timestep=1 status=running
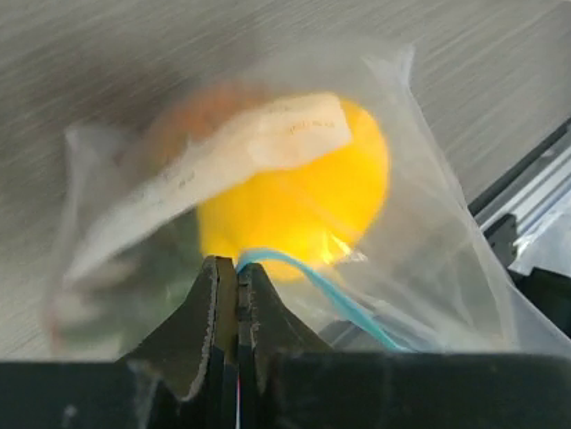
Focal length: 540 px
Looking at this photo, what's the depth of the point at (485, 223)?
Roughly 630 millimetres.
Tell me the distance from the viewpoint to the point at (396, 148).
Roughly 484 millimetres.
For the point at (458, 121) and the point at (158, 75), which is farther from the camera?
The point at (458, 121).
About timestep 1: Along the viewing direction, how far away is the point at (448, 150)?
Roughly 538 millimetres.
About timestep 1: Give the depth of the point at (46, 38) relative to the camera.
Roughly 271 millimetres.
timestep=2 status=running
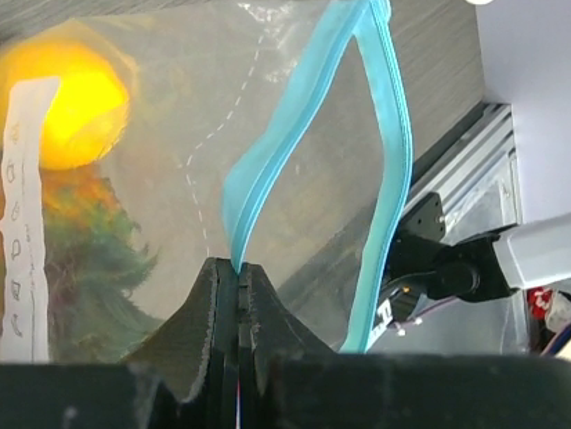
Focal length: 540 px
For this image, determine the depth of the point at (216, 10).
Roughly 424 millimetres.
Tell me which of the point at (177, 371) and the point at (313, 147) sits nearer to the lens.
The point at (177, 371).
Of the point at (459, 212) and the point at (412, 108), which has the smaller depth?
The point at (412, 108).
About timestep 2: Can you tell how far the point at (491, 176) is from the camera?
Roughly 800 millimetres.
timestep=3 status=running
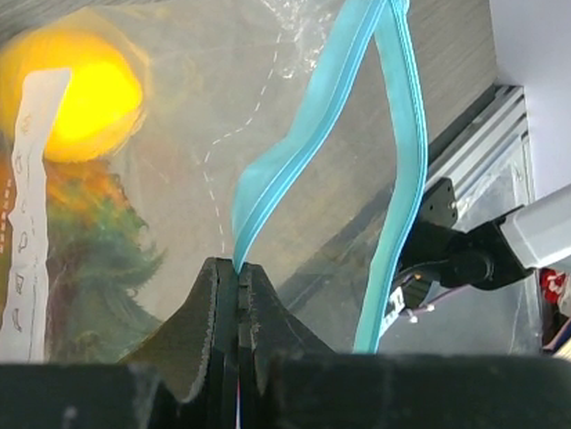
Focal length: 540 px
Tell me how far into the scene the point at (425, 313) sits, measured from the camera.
Roughly 727 millimetres.
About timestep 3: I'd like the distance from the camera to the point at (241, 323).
Roughly 98 millimetres.
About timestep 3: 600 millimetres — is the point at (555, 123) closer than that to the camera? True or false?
False.
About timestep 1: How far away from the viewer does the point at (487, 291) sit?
Roughly 577 millimetres.
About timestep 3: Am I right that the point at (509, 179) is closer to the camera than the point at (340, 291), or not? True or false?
False.
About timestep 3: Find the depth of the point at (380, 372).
Roughly 35 millimetres.
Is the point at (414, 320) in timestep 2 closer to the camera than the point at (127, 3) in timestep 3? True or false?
False.
